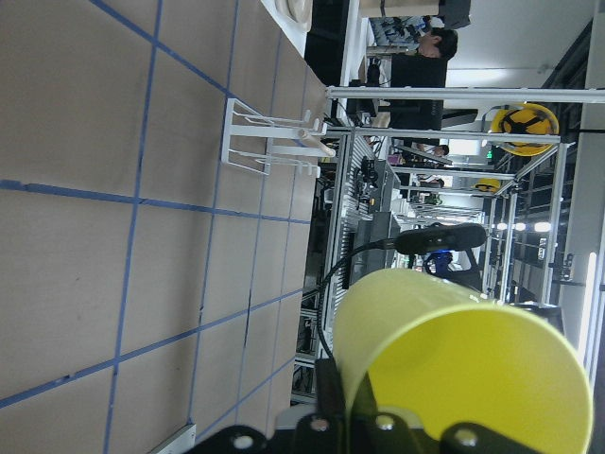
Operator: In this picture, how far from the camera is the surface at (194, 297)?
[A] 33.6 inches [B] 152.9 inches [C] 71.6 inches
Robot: A
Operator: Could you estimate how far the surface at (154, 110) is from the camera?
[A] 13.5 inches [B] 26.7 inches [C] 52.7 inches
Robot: B
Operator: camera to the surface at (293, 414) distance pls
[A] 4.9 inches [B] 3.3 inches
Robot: A
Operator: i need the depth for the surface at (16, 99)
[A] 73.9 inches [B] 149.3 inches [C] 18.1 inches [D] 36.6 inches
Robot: C
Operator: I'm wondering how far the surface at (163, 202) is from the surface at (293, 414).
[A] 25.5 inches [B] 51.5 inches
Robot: A
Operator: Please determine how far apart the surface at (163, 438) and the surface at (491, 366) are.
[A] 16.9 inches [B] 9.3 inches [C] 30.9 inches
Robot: C
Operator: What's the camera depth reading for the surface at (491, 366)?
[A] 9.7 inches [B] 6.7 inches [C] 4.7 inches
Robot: B
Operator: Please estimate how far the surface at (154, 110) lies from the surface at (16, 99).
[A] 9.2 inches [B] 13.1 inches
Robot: A
